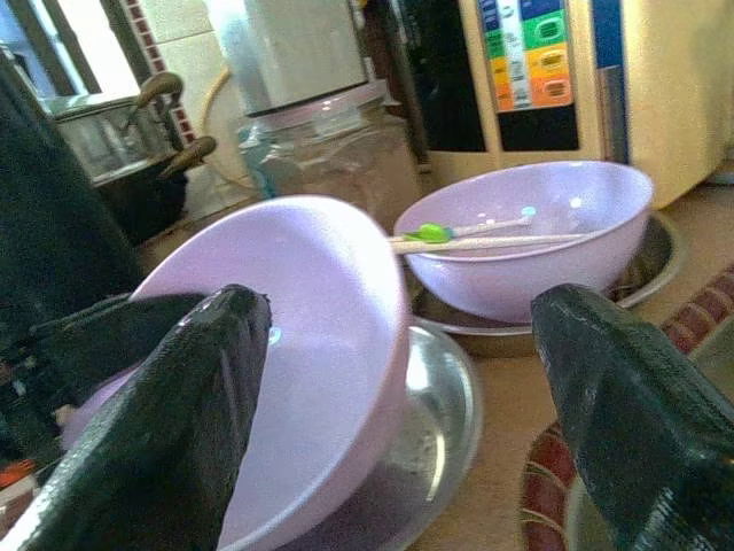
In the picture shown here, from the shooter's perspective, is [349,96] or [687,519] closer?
[687,519]

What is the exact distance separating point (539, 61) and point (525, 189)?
0.089 meters

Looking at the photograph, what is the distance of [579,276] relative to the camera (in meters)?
0.221

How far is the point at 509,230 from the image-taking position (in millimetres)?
296

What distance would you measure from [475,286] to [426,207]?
106mm

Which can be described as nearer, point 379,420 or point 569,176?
point 379,420

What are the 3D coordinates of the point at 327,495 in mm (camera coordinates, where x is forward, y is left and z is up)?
(128, 11, -63)

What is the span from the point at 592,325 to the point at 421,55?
39.2 centimetres

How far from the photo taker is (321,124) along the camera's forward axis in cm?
36.7

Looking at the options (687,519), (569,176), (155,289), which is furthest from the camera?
(569,176)

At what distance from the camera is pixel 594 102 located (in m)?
0.299

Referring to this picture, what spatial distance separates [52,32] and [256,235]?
2.204ft

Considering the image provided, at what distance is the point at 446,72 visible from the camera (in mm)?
392

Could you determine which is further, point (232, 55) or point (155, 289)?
point (232, 55)

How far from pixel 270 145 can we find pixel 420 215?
16.5cm

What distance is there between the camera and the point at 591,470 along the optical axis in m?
0.077

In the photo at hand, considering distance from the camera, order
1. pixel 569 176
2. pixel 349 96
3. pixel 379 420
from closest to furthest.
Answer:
1. pixel 379 420
2. pixel 569 176
3. pixel 349 96

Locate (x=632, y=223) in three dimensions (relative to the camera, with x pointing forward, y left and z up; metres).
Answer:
(0.218, -0.128, 0.022)

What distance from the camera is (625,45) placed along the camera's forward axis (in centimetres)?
27.1

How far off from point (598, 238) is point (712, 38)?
20.4 centimetres

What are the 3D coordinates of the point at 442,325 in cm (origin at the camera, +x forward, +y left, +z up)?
(24.8, -4.1, -3.0)

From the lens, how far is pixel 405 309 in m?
0.150

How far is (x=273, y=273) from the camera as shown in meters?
0.229
